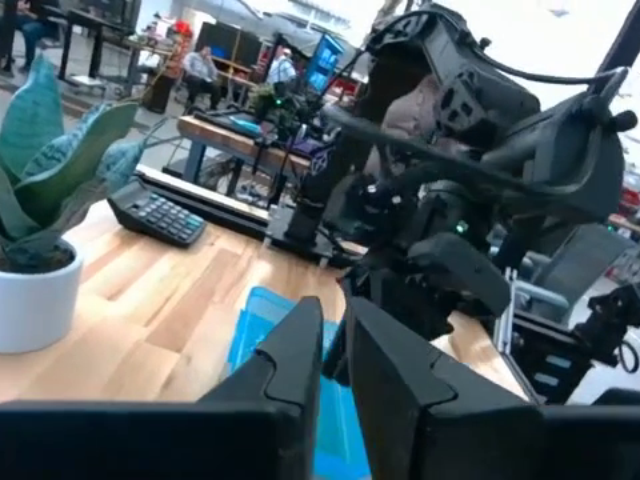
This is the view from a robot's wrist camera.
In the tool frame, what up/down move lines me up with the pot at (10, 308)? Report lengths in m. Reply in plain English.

Shift 0.108 meters down.

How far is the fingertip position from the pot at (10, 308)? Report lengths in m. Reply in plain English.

Distance is 0.335 meters.

